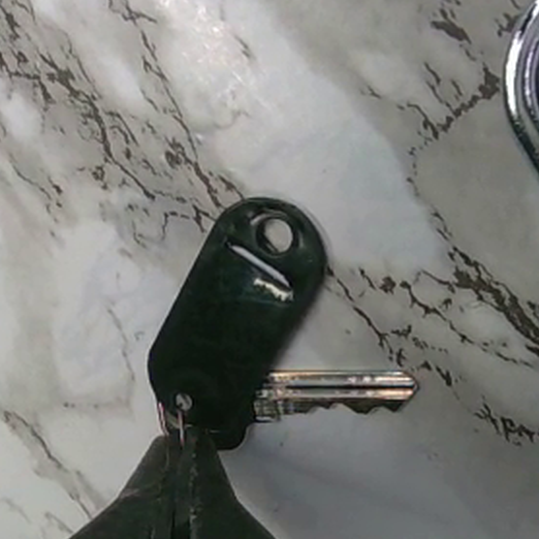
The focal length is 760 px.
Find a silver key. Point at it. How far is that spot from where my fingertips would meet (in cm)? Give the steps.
Where the fingertips would meet: pixel (185, 454), depth: about 14.9 cm
Silver key: pixel (291, 392), depth: about 14.4 cm
Ahead = object depth - fingertip depth = 14.4 - 14.9 = -0.5 cm
Right of the fingertips: about 2.0 cm
Down from the fingertips: about -1.2 cm
Distance = sqrt(ahead^2 + right^2 + down^2) = sqrt((-0.5)^2 + 2.0^2 + (-1.2)^2) = 2.4 cm
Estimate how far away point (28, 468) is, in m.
0.18
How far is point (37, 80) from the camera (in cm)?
14.5
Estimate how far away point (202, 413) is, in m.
0.15
